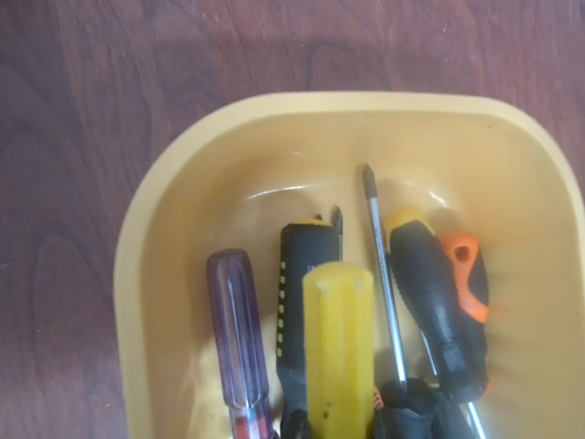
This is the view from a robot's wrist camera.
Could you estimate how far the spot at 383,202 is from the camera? Looks like 16.6 cm.
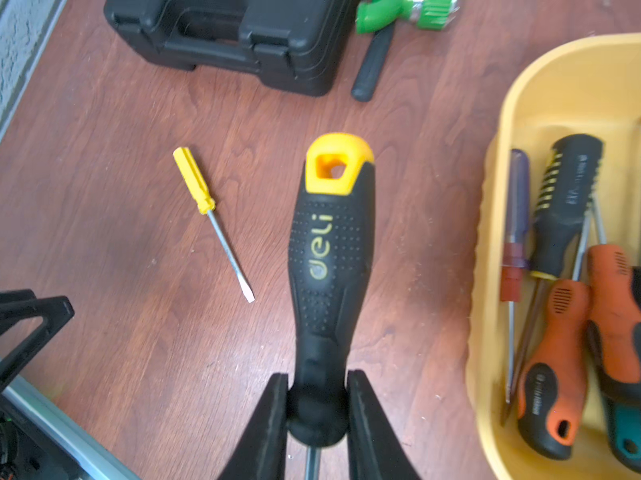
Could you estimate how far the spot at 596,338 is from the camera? Looks like 15.8 cm.
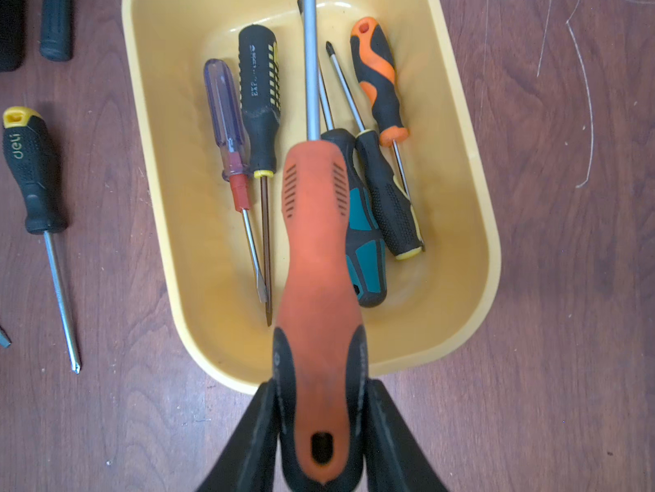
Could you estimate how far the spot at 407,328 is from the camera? Looks like 16.2 cm.
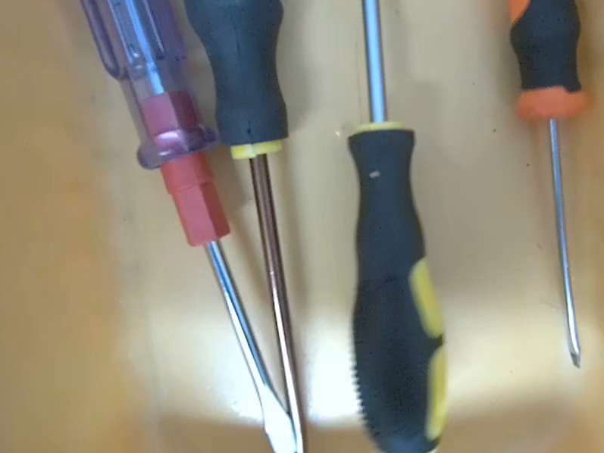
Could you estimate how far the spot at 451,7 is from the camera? Looks like 14.0 cm.
